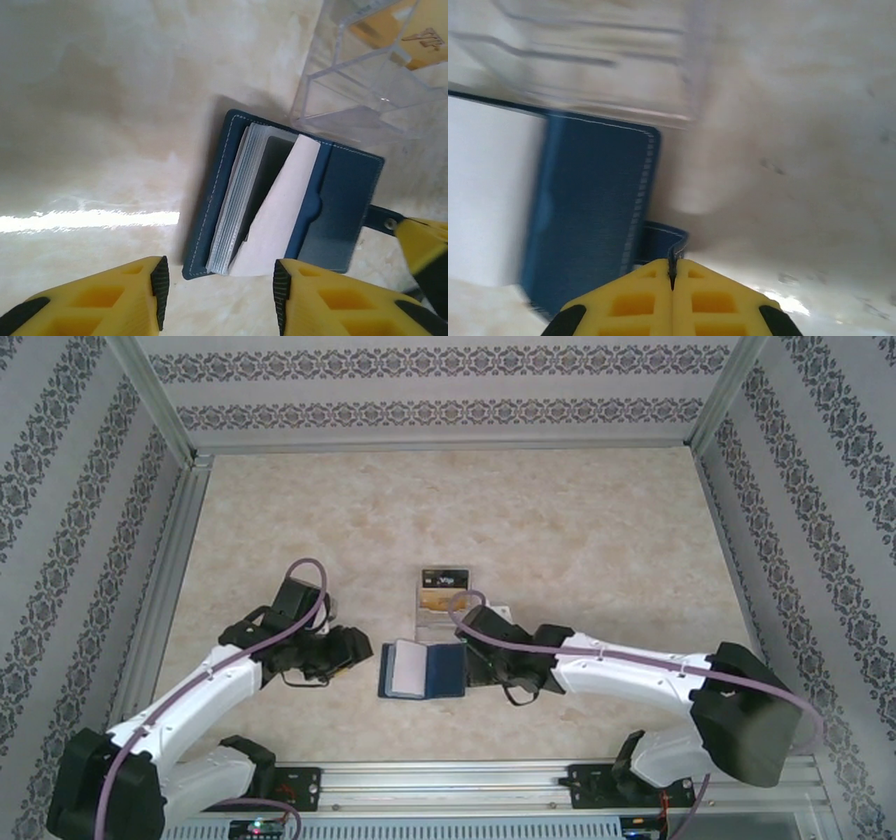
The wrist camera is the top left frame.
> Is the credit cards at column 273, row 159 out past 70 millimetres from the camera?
Yep.
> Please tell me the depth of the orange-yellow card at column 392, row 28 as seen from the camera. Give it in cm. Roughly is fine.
Roughly 17 centimetres.
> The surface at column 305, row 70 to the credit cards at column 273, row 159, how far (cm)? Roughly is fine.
Roughly 7 centimetres.
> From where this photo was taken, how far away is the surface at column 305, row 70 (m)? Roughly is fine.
Roughly 0.18 metres.
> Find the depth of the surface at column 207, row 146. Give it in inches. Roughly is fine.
Roughly 6 inches.
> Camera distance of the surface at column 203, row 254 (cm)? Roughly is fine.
Roughly 17 centimetres.
